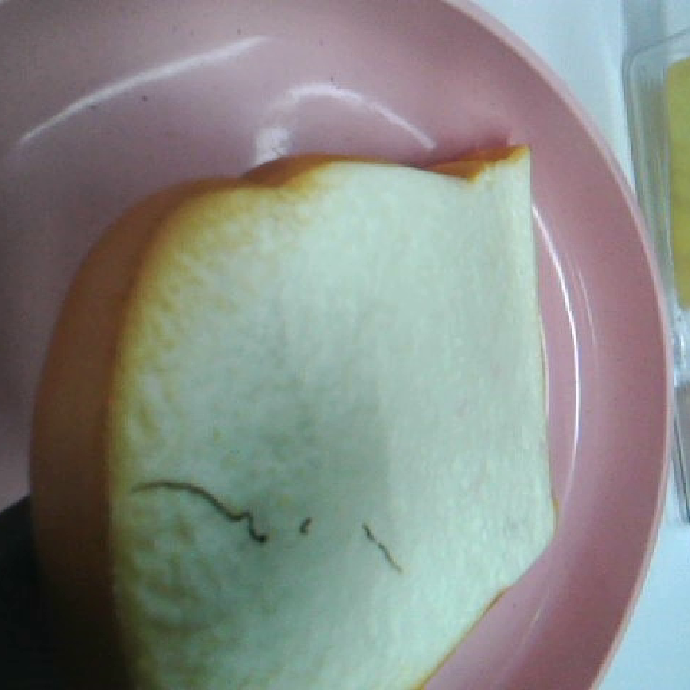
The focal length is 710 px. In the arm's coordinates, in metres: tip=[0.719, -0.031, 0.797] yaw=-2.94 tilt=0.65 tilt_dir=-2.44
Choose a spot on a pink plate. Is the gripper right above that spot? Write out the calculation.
Pink plate: at (97, 104)
Going straight down, the gripper lands at: (285, 434)
Offset right in the image ≈ -0.040 m
Offset up in the image ≈ 0.069 m
Image right, in the arm's axes = (cos(yaw), sin(yaw)) = (cos(-2.94), sin(-2.94)) = (-0.980, -0.200)
Image up, in the arm's axes = (-sin(yaw), cos(yaw)) = (0.200, -0.980)
Move = offset right × image right + offset up × image up = -0.040 × (-0.980, -0.200) + 0.069 × (0.200, -0.980) = (0.053, -0.060) m
Goal = tip + move = (0.719, -0.031) + (0.053, -0.060) = (0.772, -0.091) m
Distance to move = √(0.053² + (-0.060)²) = 0.080 m
Lined up (within 0.02 m)? 0.080 ≥ 0.02, so no
